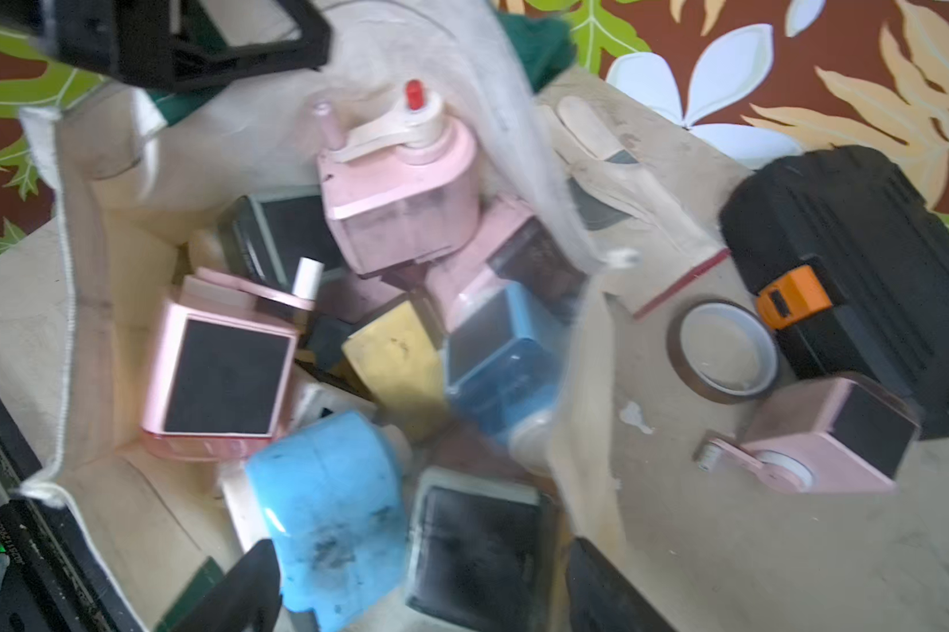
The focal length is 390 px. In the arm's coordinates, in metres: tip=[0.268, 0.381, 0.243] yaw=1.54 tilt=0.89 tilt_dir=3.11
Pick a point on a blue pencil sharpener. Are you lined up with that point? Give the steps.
Blue pencil sharpener: pixel (505, 349)
Going straight down, the gripper lands at: (421, 549)
Error right in the image: about 0.038 m
Error up in the image: about 0.078 m
Image right, in the arm's axes = (cos(yaw), sin(yaw)) = (cos(1.54), sin(1.54)) = (0.031, 1.000)
Image up, in the arm's axes = (-sin(yaw), cos(yaw)) = (-1.000, 0.031)
Move = error right * image right + error up * image up = 0.038 * (0.031, 1.000) + 0.078 * (-1.000, 0.031) = (-0.077, 0.040) m
Target = tip + move = (0.268, 0.381) + (-0.077, 0.040) = (0.191, 0.421) m
Distance to move = sqrt((-0.077)^2 + 0.040^2) = 0.087 m
Lined up (within 0.02 m)? 0.087 >= 0.02, so no
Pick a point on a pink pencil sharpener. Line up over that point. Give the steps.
Pink pencil sharpener: pixel (830, 435)
Going straight down, the gripper lands at: (421, 549)
Error right in the image: about 0.274 m
Error up in the image: about 0.063 m
Image right, in the arm's axes = (cos(yaw), sin(yaw)) = (cos(1.54), sin(1.54)) = (0.031, 1.000)
Image up, in the arm's axes = (-sin(yaw), cos(yaw)) = (-1.000, 0.031)
Move = error right * image right + error up * image up = 0.274 * (0.031, 1.000) + 0.063 * (-1.000, 0.031) = (-0.055, 0.276) m
Target = tip + move = (0.268, 0.381) + (-0.055, 0.276) = (0.213, 0.657) m
Distance to move = sqrt((-0.055)^2 + 0.276^2) = 0.281 m
Lined up to begin with (within 0.02 m)? 0.281 >= 0.02, so no
